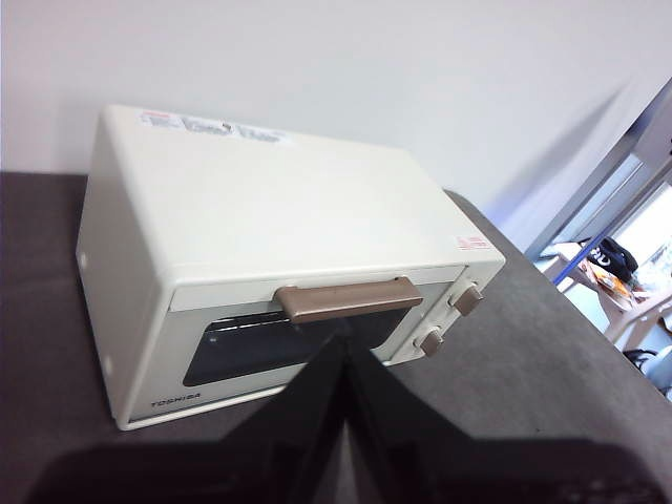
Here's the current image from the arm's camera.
* **distance between the point at (509, 353) and the oven @ (264, 232):** 522 millimeters
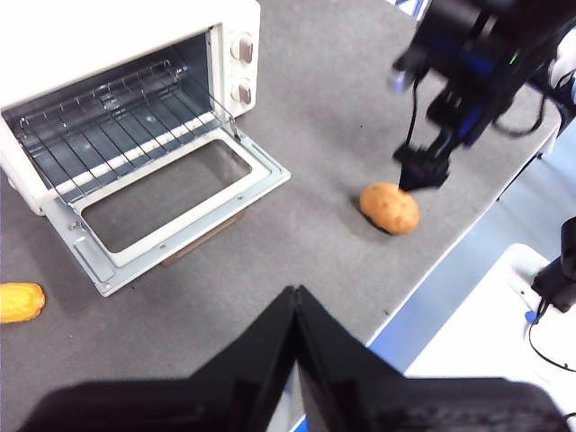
* **distance between the white stand @ (476, 332) and the point at (49, 82):** 589 millimeters
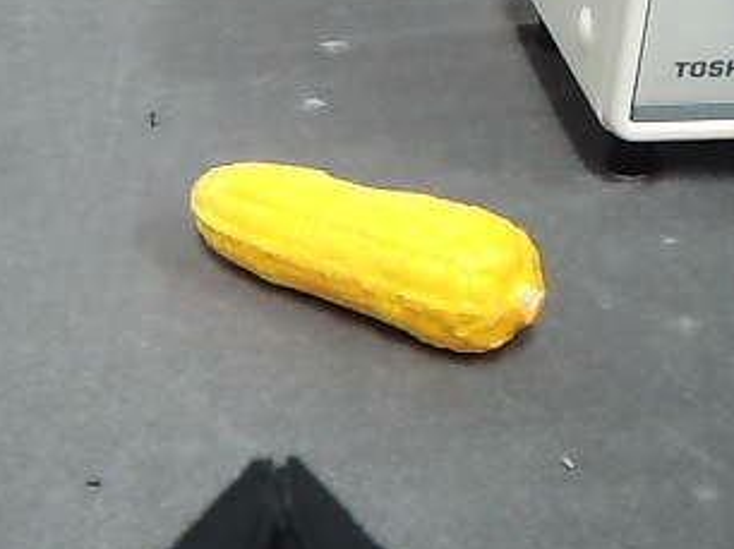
* **distance between the point at (464, 308) and the yellow vegetable @ (368, 252):** 36 millimeters
